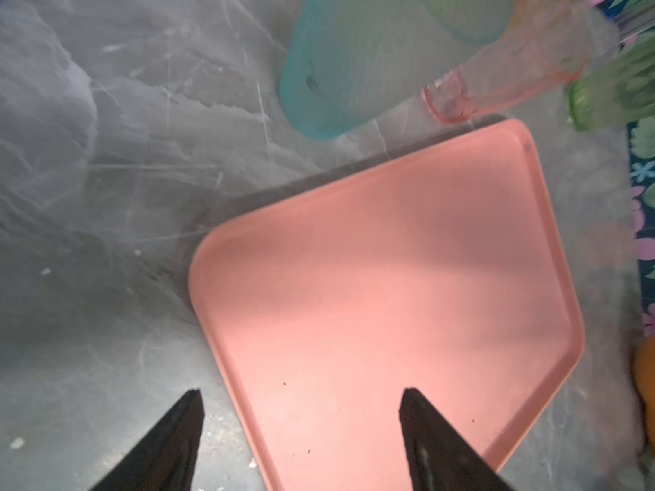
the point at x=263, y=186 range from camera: 18.1cm
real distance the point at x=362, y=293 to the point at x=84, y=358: 16.9cm
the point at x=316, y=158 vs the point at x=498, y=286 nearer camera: The point at x=316, y=158
